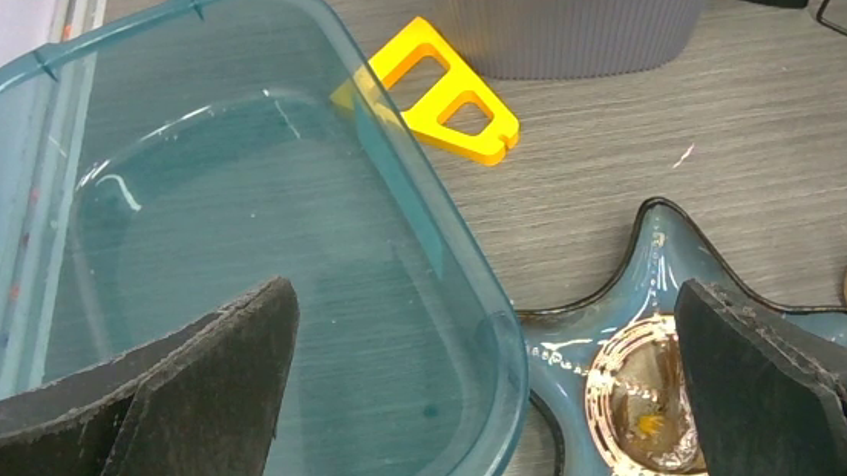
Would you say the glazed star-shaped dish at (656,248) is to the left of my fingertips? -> no
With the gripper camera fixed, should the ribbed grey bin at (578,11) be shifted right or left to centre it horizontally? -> left
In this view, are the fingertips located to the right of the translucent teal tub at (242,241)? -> yes
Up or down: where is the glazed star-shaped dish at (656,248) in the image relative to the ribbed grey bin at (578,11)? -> down
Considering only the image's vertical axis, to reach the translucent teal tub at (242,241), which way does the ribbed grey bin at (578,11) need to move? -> down
